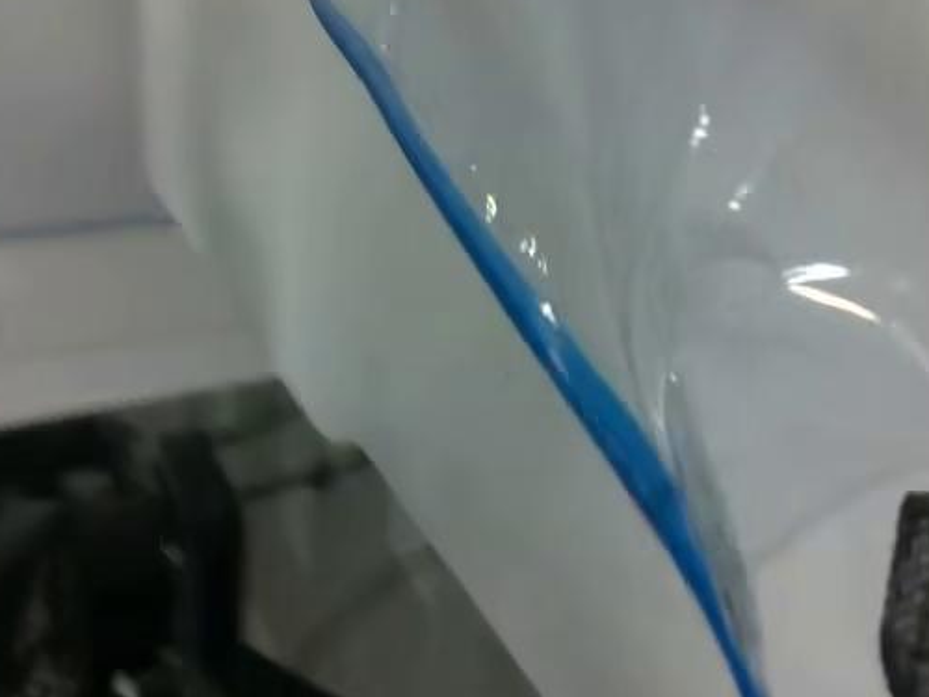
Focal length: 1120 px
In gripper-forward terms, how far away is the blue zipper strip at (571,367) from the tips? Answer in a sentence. The remaining forward travel before the fingers are even with the blue zipper strip at (571,367) is 20.2 centimetres.
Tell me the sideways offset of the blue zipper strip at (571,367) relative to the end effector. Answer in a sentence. The left/right gap between the gripper fingers and the blue zipper strip at (571,367) measures 3.4 centimetres right.
